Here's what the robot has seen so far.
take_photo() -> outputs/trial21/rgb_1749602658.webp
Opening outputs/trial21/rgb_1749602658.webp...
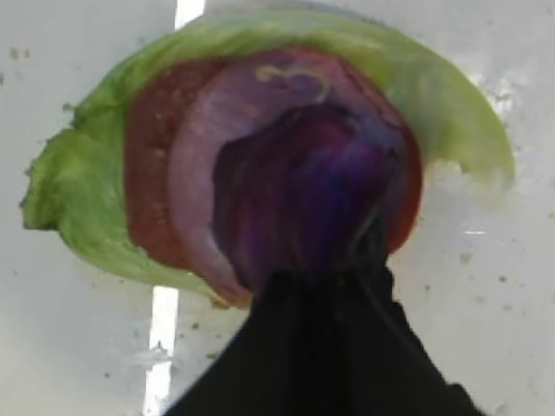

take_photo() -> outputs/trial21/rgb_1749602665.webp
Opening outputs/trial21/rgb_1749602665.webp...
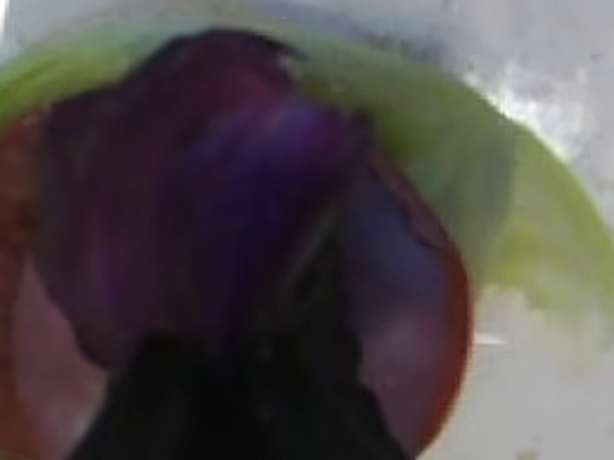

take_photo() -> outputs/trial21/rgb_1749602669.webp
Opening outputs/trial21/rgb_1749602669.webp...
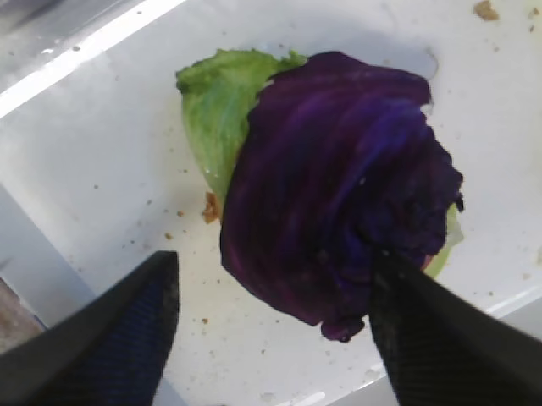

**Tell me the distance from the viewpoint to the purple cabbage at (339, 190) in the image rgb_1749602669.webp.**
5.1 inches

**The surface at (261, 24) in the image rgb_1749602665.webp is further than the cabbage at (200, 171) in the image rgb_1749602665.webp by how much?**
2.5 inches

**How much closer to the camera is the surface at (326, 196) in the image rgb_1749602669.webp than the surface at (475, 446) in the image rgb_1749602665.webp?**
3.3 inches

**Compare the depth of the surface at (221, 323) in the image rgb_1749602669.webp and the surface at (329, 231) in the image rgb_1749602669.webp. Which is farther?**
the surface at (221, 323) in the image rgb_1749602669.webp

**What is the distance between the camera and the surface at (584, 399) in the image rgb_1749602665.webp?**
8.4 inches

